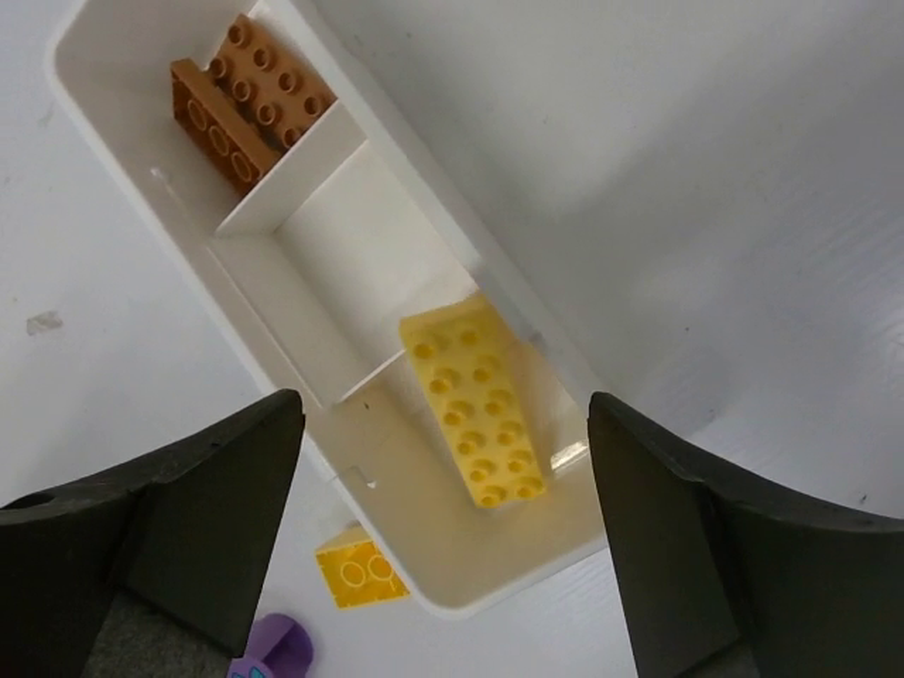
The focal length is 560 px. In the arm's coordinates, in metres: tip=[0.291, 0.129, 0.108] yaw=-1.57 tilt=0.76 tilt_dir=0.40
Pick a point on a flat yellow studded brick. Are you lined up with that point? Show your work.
Flat yellow studded brick: at (473, 410)
Where the gripper would land if lowered straight down: (506, 360)
Error right in the picture ~ -0.011 m
Error up in the picture ~ -0.020 m
Picture right, in the arm's axes = (cos(yaw), sin(yaw)) = (cos(-1.57), sin(-1.57)) = (0.001, -1.000)
Picture up, in the arm's axes = (-sin(yaw), cos(yaw)) = (1.000, 0.001)
Move = error right * picture right + error up * picture up = -0.011 * (0.001, -1.000) + (-0.020) * (1.000, 0.001) = (-0.020, 0.011) m
Target = tip + move = (0.291, 0.129) + (-0.020, 0.011) = (0.271, 0.140) m
Distance to move = sqrt((-0.020)**2 + 0.011**2) = 0.023 m
Lined up (within 0.02 m)? 0.023 >= 0.02, so no
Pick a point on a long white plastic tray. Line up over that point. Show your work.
Long white plastic tray: at (157, 198)
Where the gripper would land if lowered straight down: (506, 360)
Error right in the picture ~ -0.136 m
Error up in the picture ~ 0.059 m
Picture right, in the arm's axes = (cos(yaw), sin(yaw)) = (cos(-1.57), sin(-1.57)) = (0.001, -1.000)
Picture up, in the arm's axes = (-sin(yaw), cos(yaw)) = (1.000, 0.001)
Move = error right * picture right + error up * picture up = -0.136 * (0.001, -1.000) + 0.059 * (1.000, 0.001) = (0.059, 0.136) m
Target = tip + move = (0.291, 0.129) + (0.059, 0.136) = (0.350, 0.265) m
Distance to move = sqrt(0.059**2 + 0.136**2) = 0.148 m
Lined up before moving (within 0.02 m)? 0.148 >= 0.02, so no
